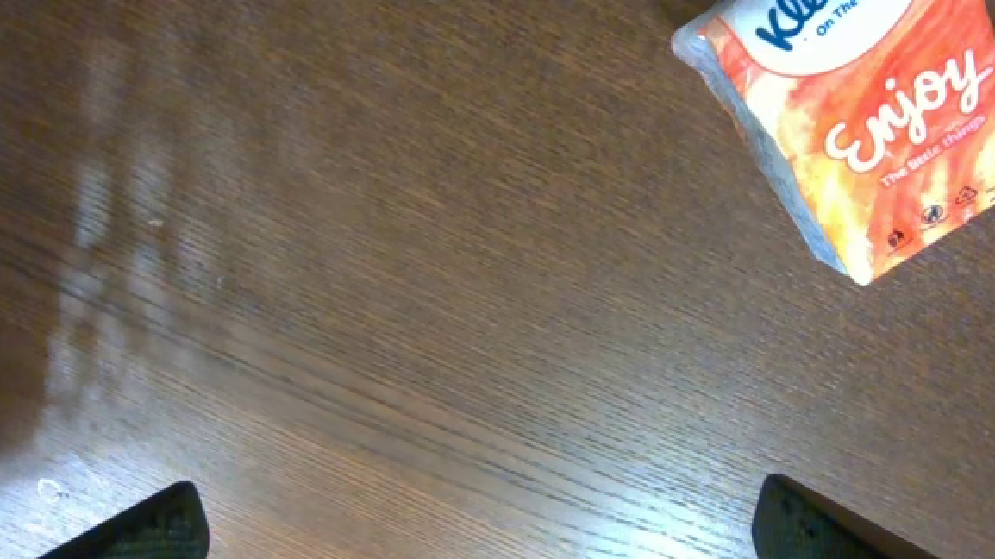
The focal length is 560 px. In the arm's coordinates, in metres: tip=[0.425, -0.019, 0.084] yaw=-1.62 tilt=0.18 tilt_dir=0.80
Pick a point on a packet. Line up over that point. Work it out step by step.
Packet: at (875, 94)
Spot straight below the gripper: (521, 324)
Offset right in the picture ~ 0.075 m
Offset up in the picture ~ 0.069 m
Picture right, in the arm's axes = (cos(yaw), sin(yaw)) = (cos(-1.62), sin(-1.62)) = (-0.049, -0.999)
Picture up, in the arm's axes = (-sin(yaw), cos(yaw)) = (0.999, -0.049)
Move = offset right * picture right + offset up * picture up = 0.075 * (-0.049, -0.999) + 0.069 * (0.999, -0.049) = (0.065, -0.078) m
New position = tip + move = (0.425, -0.019) + (0.065, -0.078) = (0.490, -0.097) m
Distance to move = sqrt(0.065**2 + (-0.078)**2) = 0.102 m
Lined up already (within 0.02 m)? 0.102 >= 0.02, so no
